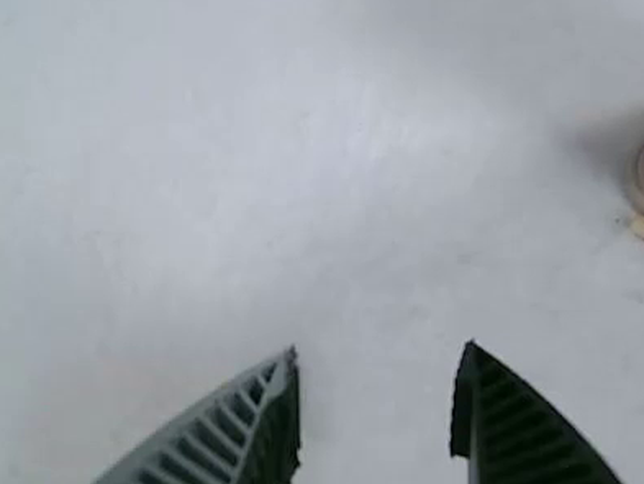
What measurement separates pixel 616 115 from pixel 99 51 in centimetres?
20.2

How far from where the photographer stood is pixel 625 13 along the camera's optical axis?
255 millimetres

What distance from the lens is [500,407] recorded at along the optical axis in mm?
113

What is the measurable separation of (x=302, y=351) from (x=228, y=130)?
91 millimetres

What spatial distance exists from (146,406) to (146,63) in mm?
139

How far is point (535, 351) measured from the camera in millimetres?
208

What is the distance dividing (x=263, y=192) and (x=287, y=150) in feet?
0.061

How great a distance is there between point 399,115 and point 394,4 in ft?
0.174

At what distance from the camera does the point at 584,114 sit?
0.240 meters

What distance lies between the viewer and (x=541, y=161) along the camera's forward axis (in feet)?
0.773

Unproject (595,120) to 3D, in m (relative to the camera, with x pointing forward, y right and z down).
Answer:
(0.238, 0.089, -0.039)

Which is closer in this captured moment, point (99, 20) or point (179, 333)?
point (179, 333)

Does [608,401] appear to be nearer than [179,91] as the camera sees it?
Yes

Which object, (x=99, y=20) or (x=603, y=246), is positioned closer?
(x=603, y=246)

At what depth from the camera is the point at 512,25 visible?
264 mm

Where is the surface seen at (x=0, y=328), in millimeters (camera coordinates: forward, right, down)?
(252, -107, 29)

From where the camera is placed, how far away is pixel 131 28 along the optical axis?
1.008ft

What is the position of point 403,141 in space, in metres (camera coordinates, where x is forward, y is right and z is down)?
(0.252, 0.028, -0.034)

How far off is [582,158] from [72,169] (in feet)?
0.594

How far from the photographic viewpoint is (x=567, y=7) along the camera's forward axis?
26.2 cm

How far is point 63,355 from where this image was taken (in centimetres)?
24.2
